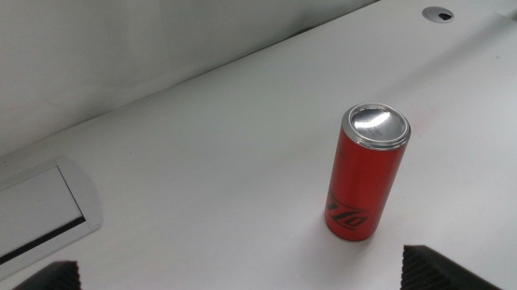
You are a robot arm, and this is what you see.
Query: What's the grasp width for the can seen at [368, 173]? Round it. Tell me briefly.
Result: Looks like 5cm.
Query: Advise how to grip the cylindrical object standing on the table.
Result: Gently around its sides
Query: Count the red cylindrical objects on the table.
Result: Just one
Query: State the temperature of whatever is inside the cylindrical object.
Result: I can't tell its temperature from a photo.
